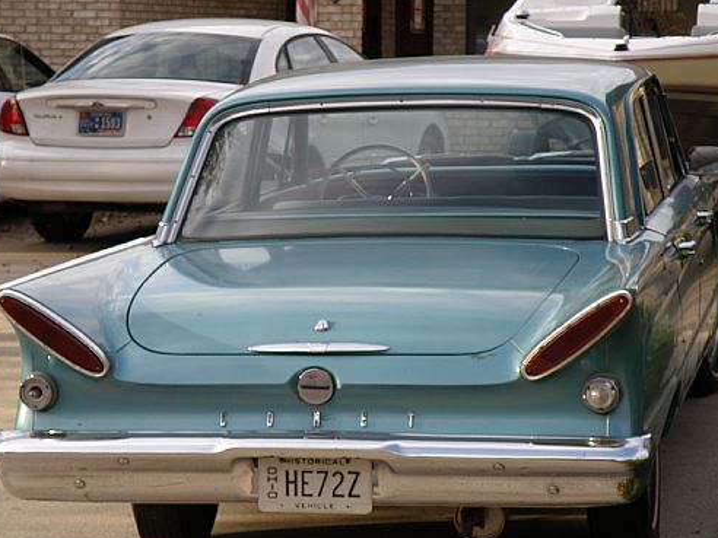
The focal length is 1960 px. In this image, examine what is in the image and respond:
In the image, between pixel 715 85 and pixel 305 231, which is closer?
pixel 305 231

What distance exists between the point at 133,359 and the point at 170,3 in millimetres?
15465

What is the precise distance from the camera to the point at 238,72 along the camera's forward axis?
1381 cm

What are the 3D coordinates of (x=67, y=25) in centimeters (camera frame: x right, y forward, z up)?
(-293, 1980, 245)

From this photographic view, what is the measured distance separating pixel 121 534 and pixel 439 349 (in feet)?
5.79

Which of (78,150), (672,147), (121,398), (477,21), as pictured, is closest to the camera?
(121,398)

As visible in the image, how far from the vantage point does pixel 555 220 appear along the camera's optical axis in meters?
6.33

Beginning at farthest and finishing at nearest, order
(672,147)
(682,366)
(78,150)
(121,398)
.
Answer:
(78,150) → (672,147) → (682,366) → (121,398)

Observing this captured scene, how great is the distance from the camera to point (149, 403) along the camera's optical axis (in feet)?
18.0

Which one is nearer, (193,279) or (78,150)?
(193,279)

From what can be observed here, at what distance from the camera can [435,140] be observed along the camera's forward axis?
680cm

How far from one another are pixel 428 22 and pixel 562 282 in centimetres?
1833

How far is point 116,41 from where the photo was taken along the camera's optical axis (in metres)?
14.5

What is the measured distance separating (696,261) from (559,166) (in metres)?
0.95

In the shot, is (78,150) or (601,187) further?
(78,150)

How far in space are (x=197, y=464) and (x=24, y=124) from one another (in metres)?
8.76

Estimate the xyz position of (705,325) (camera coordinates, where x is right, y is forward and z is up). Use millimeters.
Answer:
(1346, 7614, -221)

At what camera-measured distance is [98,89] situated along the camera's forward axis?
13.5 meters

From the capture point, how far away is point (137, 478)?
5.43 meters

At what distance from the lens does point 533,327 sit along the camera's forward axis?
5.40 m

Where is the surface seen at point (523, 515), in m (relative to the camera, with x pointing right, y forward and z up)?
(0.57, 6.76, -0.85)

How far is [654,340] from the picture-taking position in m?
5.75

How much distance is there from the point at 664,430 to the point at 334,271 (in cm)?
117
